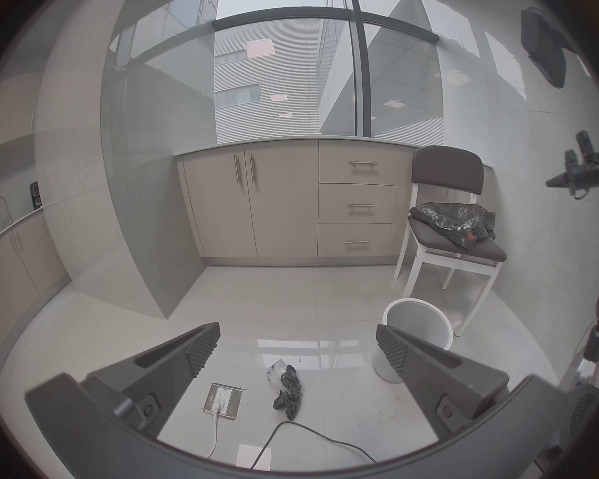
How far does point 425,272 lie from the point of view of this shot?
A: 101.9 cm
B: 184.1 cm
A: 101.9 cm
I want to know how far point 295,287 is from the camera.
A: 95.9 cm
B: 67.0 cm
A: 95.9 cm
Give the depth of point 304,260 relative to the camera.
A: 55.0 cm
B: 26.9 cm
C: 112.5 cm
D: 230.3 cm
C: 112.5 cm
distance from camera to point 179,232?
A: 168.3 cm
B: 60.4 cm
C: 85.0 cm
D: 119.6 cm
C: 85.0 cm
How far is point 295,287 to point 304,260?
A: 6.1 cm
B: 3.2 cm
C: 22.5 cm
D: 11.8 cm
C: 22.5 cm
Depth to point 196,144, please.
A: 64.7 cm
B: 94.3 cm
B: 94.3 cm
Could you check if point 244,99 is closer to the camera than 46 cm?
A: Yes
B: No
B: No
